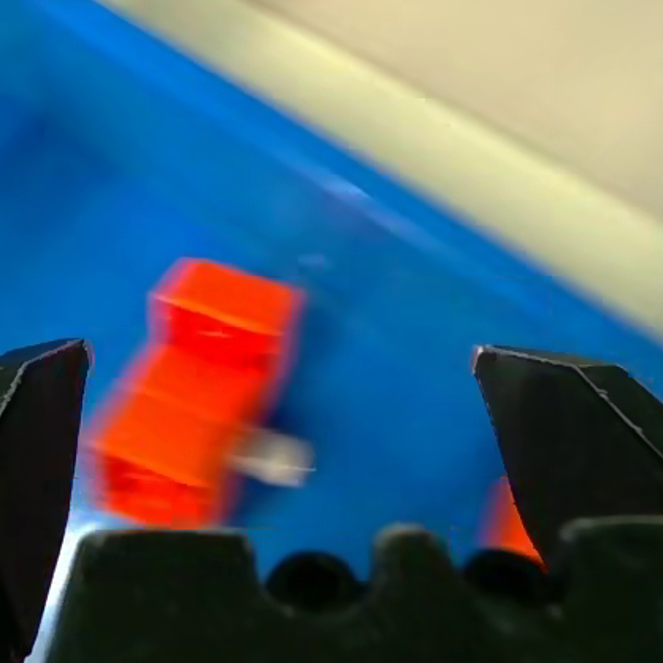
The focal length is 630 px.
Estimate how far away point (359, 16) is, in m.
0.22
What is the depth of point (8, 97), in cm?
22.5
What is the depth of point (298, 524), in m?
0.17
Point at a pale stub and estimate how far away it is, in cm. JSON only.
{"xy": [276, 460], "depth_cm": 17.0}
